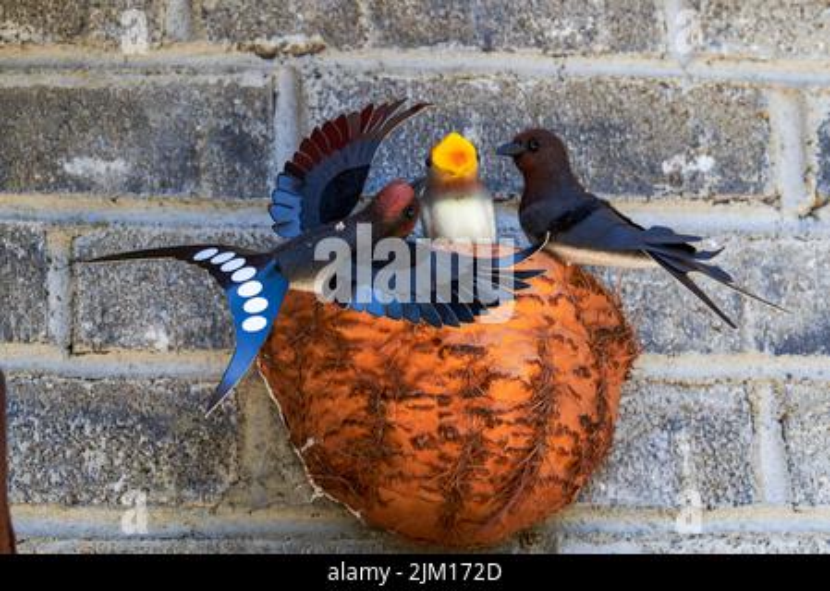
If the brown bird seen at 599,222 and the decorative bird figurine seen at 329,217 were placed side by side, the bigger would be the decorative bird figurine.
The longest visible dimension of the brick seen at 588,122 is 22.2cm.
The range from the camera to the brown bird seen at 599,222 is 102.5cm.
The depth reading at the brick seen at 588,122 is 115.4cm.
